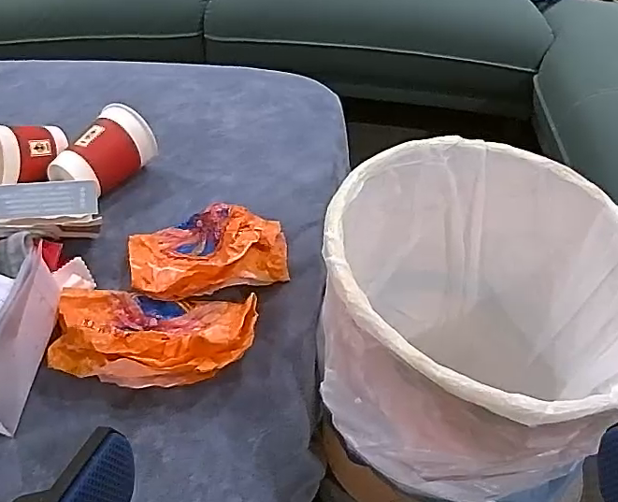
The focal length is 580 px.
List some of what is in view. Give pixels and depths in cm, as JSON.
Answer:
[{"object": "lined bin", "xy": [500, 318], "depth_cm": 51.9}]

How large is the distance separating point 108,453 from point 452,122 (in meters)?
1.40

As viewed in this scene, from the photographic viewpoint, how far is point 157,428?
1.145 feet

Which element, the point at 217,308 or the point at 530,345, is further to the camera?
the point at 530,345

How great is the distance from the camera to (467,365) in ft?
1.78

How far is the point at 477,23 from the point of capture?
3.498 feet

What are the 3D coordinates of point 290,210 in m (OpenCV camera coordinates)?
(-0.017, -0.035, 0.509)

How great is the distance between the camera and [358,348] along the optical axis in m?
0.33

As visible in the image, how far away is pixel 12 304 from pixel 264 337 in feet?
0.57

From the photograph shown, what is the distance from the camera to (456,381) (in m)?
0.28

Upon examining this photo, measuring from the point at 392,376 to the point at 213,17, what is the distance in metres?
0.97

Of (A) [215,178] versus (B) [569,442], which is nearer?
(B) [569,442]

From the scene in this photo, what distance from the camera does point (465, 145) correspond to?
0.44 meters

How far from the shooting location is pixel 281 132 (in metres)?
0.60

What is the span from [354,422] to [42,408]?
0.21 m

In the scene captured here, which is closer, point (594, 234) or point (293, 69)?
point (594, 234)

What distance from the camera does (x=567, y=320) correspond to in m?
0.46

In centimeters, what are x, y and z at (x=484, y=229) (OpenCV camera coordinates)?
(15.1, -1.9, 48.5)
